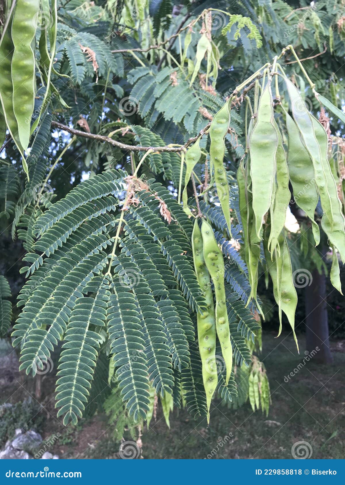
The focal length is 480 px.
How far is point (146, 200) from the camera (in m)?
0.354
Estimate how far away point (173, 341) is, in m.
0.319
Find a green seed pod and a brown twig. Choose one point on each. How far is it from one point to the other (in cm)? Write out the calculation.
Green seed pod: pixel (206, 320), depth ≈ 32.5 cm
Brown twig: pixel (139, 146), depth ≈ 41.3 cm
Gap in the image plane ≈ 14.4 cm
Depth gap = 41.3 − 32.5 = 8.8 cm
Distance = √(gap in the image plane² + depth gap²) = √(14.4² + 8.8²) = 16.9 cm
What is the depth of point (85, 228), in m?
0.341
